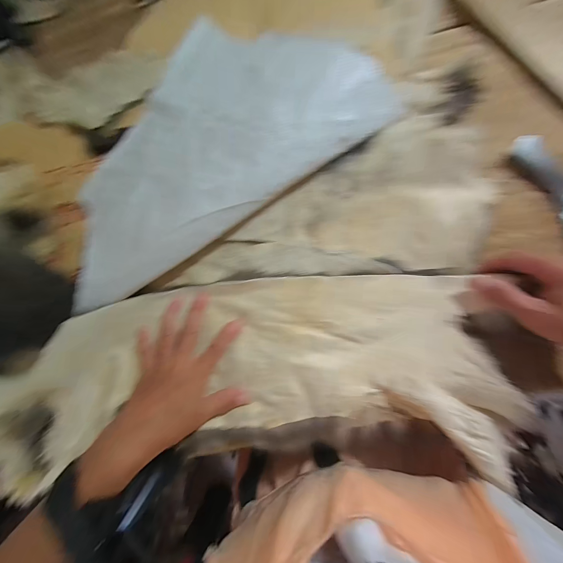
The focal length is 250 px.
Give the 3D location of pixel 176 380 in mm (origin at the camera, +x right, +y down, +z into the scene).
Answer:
(-105, 99, 249)

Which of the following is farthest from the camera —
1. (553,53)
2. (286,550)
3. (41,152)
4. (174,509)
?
(174,509)

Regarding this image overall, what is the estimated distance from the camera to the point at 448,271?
10.14 inches

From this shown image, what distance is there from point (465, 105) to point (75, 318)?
1.557 feet

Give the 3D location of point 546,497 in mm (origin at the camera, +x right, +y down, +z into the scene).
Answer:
(1065, 866, 998)

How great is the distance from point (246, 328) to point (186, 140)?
0.229 m

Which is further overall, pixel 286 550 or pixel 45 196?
pixel 45 196

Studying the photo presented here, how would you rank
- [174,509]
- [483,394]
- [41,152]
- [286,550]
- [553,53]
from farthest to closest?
[174,509] > [41,152] > [553,53] > [483,394] > [286,550]

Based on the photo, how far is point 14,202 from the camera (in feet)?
0.837

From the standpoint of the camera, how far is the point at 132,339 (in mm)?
289

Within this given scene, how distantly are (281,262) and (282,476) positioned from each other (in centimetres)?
29.4

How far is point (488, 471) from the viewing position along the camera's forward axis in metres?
0.213

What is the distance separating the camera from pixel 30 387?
0.261 m

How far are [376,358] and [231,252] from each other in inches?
7.69

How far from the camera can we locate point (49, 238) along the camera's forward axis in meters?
0.315

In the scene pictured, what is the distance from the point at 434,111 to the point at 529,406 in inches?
12.04

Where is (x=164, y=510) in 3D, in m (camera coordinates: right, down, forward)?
(-0.483, 0.947, 1.027)

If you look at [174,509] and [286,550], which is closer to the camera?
[286,550]

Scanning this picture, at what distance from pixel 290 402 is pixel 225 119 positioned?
12.46 inches

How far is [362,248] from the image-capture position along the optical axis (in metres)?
0.272

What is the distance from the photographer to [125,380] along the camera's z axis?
0.941ft

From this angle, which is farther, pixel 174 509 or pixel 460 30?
pixel 174 509

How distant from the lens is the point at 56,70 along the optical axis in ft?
1.121
